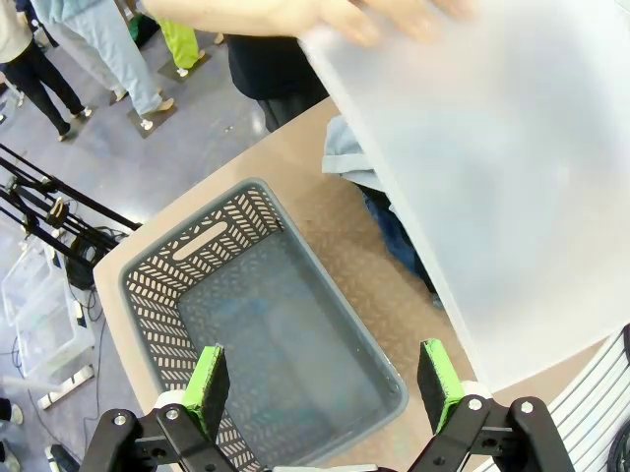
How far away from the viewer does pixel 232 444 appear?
0.38 metres

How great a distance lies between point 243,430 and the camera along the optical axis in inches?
16.36

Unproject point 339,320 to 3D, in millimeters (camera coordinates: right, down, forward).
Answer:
(32, 107, 450)

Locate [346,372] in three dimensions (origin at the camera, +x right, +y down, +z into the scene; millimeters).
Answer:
(41, 169, 422)

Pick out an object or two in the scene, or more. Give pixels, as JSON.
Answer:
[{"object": "white basket", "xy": [492, 177]}]

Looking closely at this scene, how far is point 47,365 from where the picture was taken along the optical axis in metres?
1.40

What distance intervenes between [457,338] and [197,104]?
202.7cm

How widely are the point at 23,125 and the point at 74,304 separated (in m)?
2.61

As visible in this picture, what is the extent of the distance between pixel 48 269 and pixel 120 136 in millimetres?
984

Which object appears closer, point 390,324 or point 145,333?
point 145,333

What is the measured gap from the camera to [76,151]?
6.999ft

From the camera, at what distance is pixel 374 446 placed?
381 millimetres

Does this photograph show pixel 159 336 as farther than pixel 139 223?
No

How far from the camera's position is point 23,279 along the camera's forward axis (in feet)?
5.56

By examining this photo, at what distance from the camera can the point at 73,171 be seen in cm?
205.2

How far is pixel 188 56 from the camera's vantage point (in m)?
2.07

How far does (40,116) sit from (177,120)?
195.3 centimetres

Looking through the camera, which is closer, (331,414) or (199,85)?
(331,414)
